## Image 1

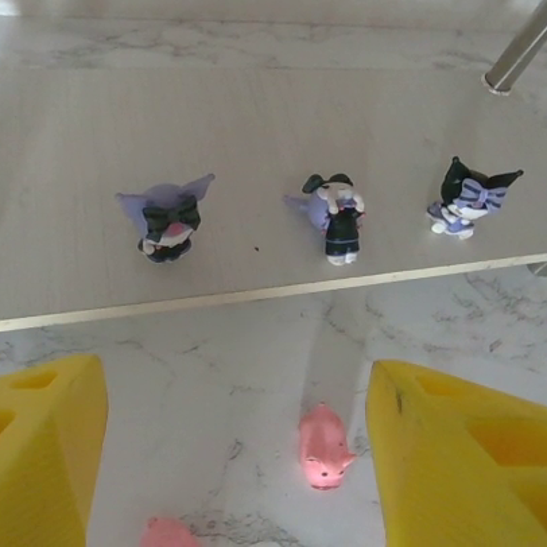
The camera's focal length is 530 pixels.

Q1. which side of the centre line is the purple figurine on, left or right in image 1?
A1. left

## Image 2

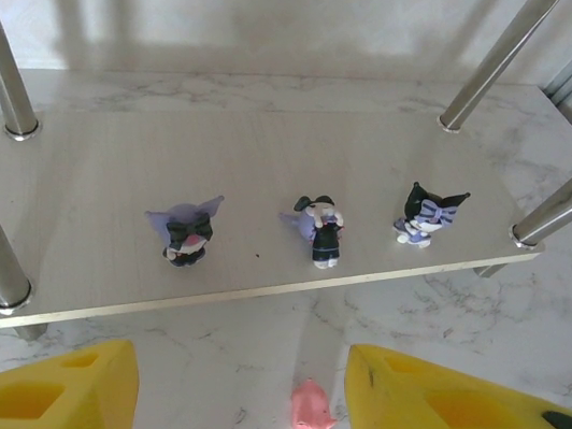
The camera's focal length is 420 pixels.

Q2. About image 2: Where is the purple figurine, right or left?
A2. left

